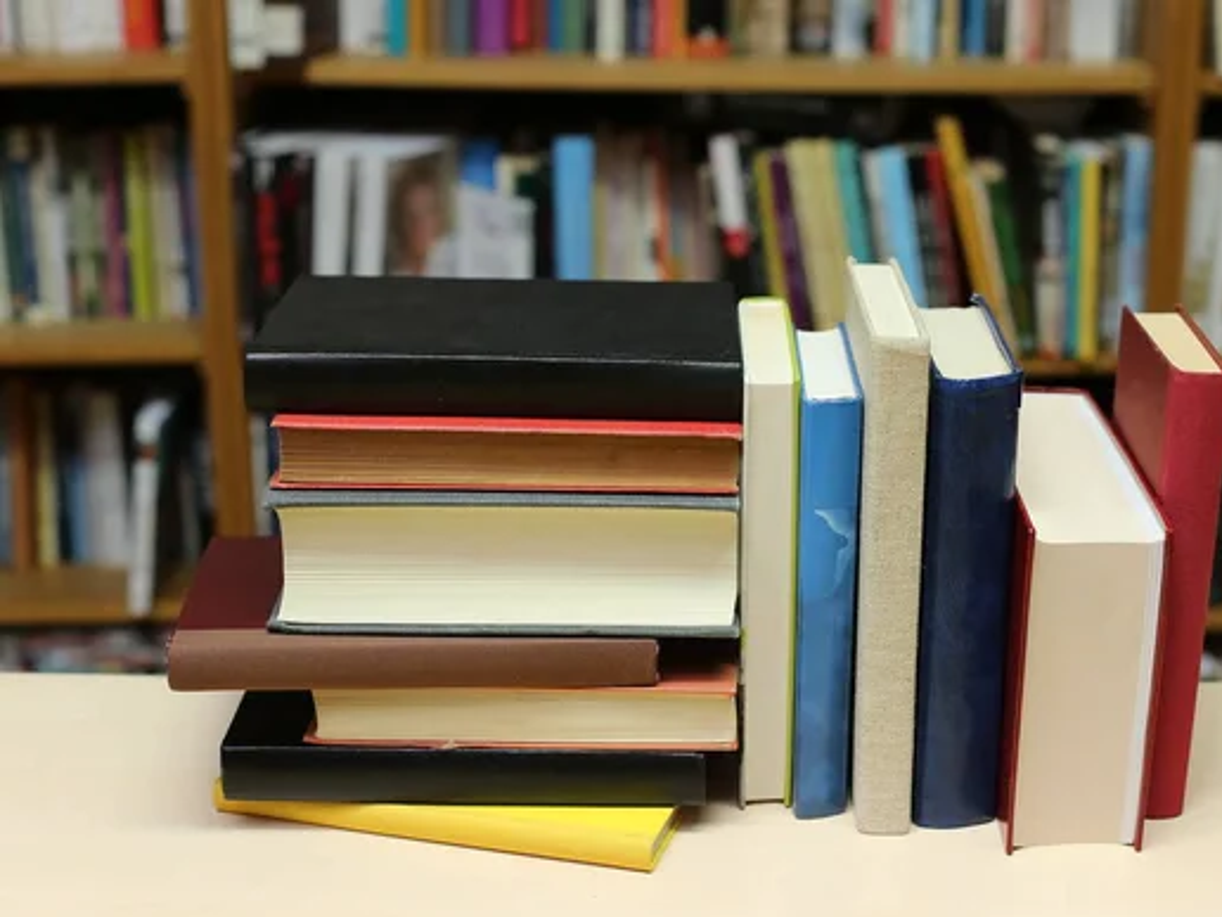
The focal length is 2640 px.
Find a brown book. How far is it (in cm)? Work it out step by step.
Pixel: (363, 662)
Endpoints: (178, 624), (652, 676)
Size in the image = √((652 - 178)² + (676 - 624)²) = 477 px
Actual size ≈ 21.4 cm
Distance from the camera = focal length · actual size / size in the image = 2640 · 21.4 / 477 = 118.4 cm
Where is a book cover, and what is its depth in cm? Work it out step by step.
Pixel: (965, 581)
Endpoints: (946, 828), (979, 297)
Size in the image = √((979 - 946)² + (828 - 297)²) = 532 px
Actual size ≈ 24.0 cm
Distance from the camera = focal length · actual size / size in the image = 2640 · 24.0 / 532 = 119.1 cm
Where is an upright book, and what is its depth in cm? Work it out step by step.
Pixel: (889, 541)
Endpoints: (884, 830), (889, 266)
Size in the image = √((889 - 884)² + (830 - 266)²) = 564 px
Actual size ≈ 25.4 cm
Distance from the camera = focal length · actual size / size in the image = 2640 · 25.4 / 564 = 118.9 cm
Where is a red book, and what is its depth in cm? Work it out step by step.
Pixel: (1187, 498)
Endpoints: (1173, 313), (1182, 811)
Size in the image = √((1182 - 1173)² + (811 - 313)²) = 498 px
Actual size ≈ 22.7 cm
Distance from the camera = focal length · actual size / size in the image = 2640 · 22.7 / 498 = 120.3 cm
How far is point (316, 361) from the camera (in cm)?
115.9
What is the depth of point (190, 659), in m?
1.18
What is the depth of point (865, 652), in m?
1.21
